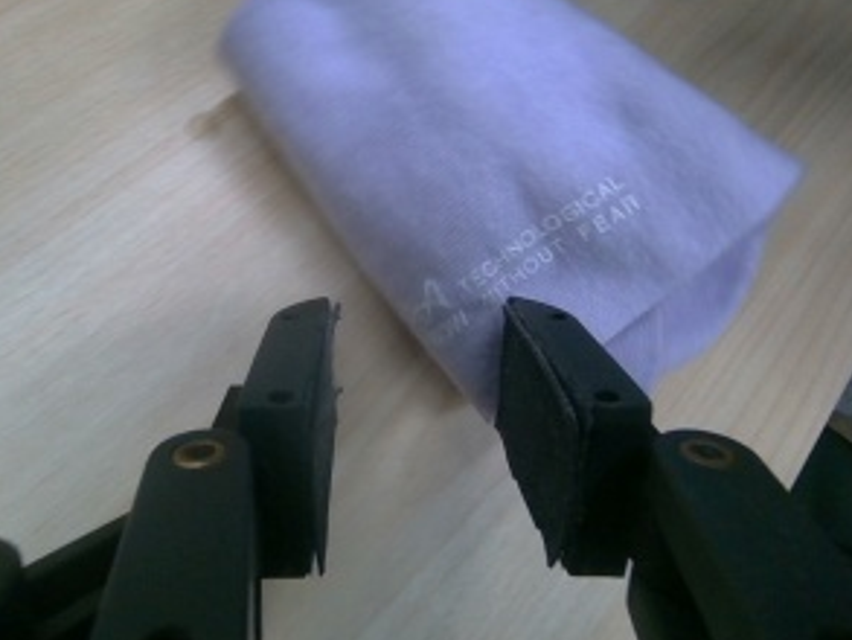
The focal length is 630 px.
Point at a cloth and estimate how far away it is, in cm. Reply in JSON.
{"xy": [519, 164], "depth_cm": 11.3}
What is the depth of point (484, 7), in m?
0.12
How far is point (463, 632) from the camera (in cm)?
12.1
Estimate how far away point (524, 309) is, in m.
0.09
